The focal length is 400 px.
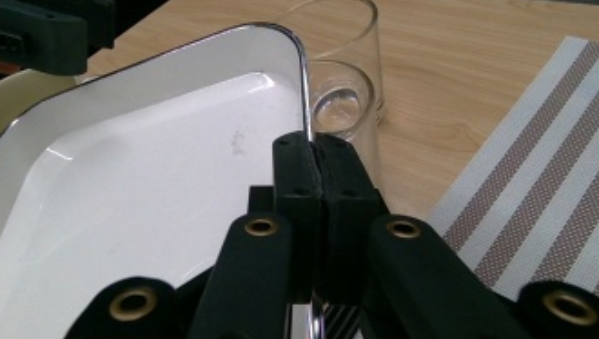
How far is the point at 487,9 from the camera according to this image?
35.1 centimetres

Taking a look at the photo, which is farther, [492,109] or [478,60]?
[478,60]

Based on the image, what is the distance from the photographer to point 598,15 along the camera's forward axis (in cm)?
30.9

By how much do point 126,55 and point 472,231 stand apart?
18.09 inches

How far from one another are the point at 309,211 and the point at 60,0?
0.167 meters

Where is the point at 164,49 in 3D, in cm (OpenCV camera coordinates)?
(-16.9, -14.9, 47.6)

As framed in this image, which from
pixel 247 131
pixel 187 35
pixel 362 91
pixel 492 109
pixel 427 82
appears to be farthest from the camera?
pixel 187 35

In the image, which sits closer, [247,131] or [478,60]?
[247,131]

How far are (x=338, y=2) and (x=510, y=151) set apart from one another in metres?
0.149

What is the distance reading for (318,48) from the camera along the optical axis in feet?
0.984

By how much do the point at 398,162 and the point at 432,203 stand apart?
39mm

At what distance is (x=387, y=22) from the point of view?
14.99 inches

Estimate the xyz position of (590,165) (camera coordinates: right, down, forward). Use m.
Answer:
(0.165, -0.002, 0.233)

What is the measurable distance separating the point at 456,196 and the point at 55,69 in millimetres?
219

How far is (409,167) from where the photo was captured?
0.265m

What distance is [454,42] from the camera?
335 mm

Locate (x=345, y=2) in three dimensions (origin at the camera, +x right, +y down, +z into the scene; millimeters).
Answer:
(32, -116, 270)

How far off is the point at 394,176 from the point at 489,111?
8.2cm

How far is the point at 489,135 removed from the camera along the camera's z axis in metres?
0.265

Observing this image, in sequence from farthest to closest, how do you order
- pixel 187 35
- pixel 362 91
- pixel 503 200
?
pixel 187 35, pixel 503 200, pixel 362 91

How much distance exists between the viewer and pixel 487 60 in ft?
1.016

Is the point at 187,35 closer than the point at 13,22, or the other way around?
the point at 13,22

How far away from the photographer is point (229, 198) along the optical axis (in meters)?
0.125
